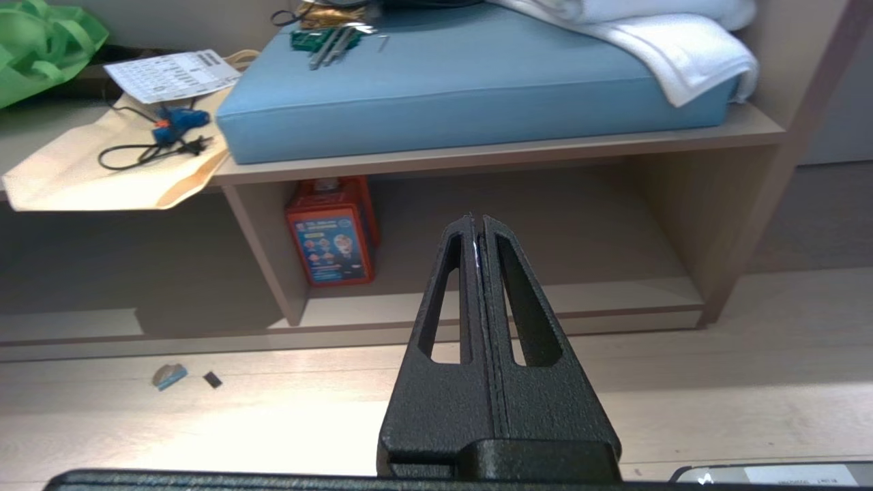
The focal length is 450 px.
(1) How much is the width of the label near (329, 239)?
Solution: 12cm
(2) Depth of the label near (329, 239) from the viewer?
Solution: 86cm
